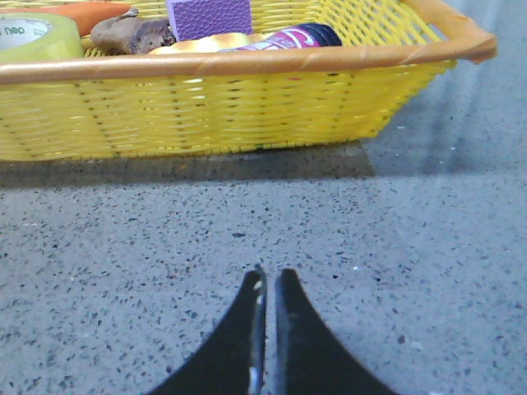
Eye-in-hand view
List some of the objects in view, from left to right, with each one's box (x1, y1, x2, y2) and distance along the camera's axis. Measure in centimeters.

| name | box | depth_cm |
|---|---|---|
| yellow woven basket | [0, 0, 497, 160] | 20.6 |
| green tape roll | [0, 12, 83, 63] | 29.2 |
| brown root vegetable | [91, 8, 175, 54] | 34.0 |
| pale yellow wavy object | [149, 33, 271, 54] | 27.7 |
| purple box | [166, 0, 252, 41] | 30.6 |
| purple tube | [219, 23, 342, 52] | 25.6 |

